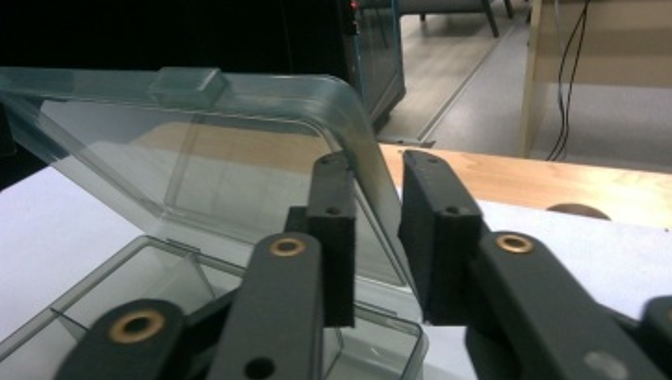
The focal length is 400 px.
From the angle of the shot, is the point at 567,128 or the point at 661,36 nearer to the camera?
the point at 661,36

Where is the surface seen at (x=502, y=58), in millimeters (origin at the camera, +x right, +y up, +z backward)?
(1053, 834, -2521)

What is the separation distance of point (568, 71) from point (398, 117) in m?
0.922

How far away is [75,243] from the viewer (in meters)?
0.347

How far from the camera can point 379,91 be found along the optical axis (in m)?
1.834

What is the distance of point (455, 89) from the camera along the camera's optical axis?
2.242 m

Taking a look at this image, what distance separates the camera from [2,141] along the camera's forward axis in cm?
17.9

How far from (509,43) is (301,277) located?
312.1cm

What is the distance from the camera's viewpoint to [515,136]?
1.713 meters

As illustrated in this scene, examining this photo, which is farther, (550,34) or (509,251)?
(550,34)

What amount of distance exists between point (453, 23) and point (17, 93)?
3746mm

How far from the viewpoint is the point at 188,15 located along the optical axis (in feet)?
3.824

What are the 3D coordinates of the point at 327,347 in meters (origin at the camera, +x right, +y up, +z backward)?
(-0.004, -0.081, -0.206)

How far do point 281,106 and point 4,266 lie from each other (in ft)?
1.181

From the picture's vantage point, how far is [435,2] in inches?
119.16

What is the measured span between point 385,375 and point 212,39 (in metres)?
1.228

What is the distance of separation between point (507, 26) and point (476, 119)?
1.654 m

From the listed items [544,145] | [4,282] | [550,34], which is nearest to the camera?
[4,282]

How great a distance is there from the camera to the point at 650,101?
1751 mm

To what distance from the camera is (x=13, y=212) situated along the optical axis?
41.0cm

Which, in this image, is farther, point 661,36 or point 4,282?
point 661,36

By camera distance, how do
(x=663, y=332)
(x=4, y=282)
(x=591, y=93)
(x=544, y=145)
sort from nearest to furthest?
(x=663, y=332), (x=4, y=282), (x=544, y=145), (x=591, y=93)

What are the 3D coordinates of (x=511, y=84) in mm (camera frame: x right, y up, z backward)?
(958, 577, -2171)
